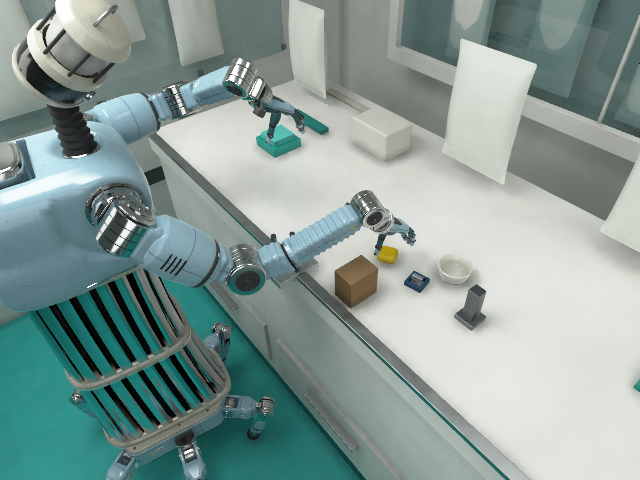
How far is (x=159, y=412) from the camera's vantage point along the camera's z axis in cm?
153.8

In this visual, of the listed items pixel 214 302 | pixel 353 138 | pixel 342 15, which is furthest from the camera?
pixel 342 15

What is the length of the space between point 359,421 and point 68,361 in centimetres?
84.2

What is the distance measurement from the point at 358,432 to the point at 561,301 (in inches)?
28.18

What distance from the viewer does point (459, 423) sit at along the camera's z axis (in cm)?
97.7

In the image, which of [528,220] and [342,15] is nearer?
[528,220]

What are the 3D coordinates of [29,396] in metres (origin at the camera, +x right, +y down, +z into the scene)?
(-1.216, 0.655, 2.028)

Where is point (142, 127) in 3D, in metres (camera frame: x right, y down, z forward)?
(-0.475, -0.301, 1.296)

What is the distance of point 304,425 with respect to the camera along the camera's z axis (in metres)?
1.899

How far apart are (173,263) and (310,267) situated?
0.422 meters

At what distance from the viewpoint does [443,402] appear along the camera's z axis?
1012 mm

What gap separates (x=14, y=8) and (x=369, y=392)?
1.715 metres

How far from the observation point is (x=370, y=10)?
2457 mm

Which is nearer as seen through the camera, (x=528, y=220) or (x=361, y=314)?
(x=361, y=314)

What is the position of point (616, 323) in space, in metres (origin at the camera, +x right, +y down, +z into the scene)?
(0.713, 0.201, 1.166)

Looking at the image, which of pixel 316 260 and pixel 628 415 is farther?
pixel 316 260

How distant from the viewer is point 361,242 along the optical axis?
140.3 cm

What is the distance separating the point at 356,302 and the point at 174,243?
0.481 m

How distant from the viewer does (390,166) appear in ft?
5.532

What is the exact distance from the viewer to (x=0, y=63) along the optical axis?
1702 millimetres

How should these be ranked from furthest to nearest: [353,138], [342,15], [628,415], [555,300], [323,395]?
[342,15]
[353,138]
[323,395]
[555,300]
[628,415]

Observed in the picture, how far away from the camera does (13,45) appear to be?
5.567 ft

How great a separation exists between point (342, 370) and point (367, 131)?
32.23 inches
